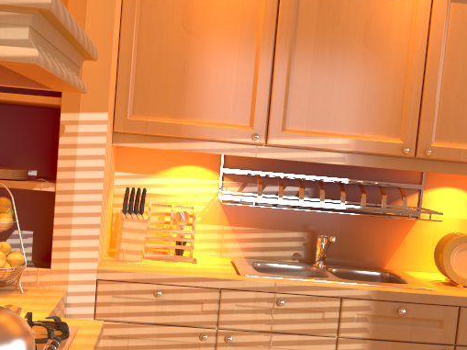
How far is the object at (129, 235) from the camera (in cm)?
319.0
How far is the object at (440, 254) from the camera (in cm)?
334.8
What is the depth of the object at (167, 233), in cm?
335.7
